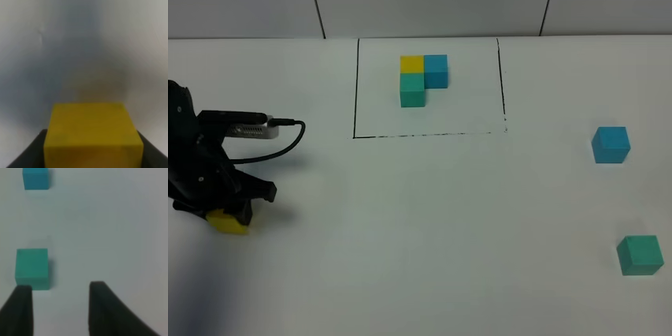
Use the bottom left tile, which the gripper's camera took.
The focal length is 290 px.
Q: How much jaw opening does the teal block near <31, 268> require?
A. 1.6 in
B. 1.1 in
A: A. 1.6 in
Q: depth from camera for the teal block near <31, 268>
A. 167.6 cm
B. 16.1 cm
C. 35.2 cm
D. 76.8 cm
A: C. 35.2 cm
